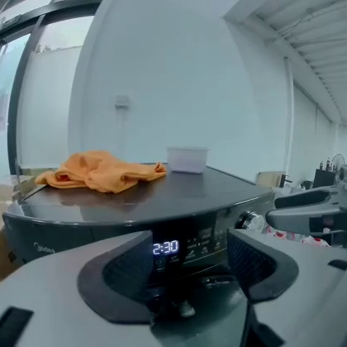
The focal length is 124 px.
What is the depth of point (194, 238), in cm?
18.6
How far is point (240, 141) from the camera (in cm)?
111.9
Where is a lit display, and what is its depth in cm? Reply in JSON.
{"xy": [164, 248], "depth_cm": 16.8}
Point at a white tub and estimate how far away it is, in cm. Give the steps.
Location: (188, 160)
Edges: (167, 160), (205, 160)
Size in the image = 205 − 167 = 38 px
Real size ≈ 14.0 cm
Distance = focal length × real size / size in the image = 124 × 14.0 / 38 = 45.7 cm
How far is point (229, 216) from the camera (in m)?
0.21
